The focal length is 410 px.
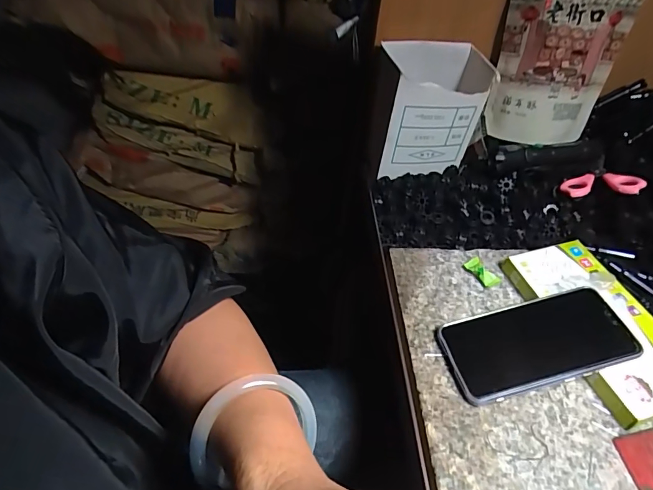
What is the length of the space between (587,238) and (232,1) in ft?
2.509

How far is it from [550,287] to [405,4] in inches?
15.89

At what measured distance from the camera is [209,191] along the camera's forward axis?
129.6 centimetres

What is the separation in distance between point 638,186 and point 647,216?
0.164 ft

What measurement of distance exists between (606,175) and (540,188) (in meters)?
0.076

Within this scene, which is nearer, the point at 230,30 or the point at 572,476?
the point at 572,476

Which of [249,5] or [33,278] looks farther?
[249,5]

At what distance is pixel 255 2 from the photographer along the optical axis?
2.686 feet

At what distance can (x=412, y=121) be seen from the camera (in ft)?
1.634

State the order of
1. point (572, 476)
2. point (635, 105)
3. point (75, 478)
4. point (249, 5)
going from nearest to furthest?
point (75, 478)
point (572, 476)
point (635, 105)
point (249, 5)

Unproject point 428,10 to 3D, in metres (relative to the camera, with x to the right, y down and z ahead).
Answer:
(0.137, -0.314, 0.551)

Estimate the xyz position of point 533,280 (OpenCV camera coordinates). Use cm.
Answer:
(21.2, 3.6, 42.3)

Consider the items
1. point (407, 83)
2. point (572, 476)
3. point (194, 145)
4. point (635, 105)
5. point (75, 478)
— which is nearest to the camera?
point (75, 478)

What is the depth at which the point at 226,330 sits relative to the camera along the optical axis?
27.5cm

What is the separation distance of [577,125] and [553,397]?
36.8 centimetres

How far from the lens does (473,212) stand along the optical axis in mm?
512

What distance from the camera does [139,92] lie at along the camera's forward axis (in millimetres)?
1004

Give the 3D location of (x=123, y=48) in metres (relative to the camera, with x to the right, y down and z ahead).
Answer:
(-0.471, -0.455, 0.956)

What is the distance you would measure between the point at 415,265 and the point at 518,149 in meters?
0.214

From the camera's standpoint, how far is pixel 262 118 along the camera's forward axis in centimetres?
103.7

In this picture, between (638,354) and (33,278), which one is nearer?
(33,278)

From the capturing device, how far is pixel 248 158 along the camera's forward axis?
1126 mm

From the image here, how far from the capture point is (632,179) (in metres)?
0.480
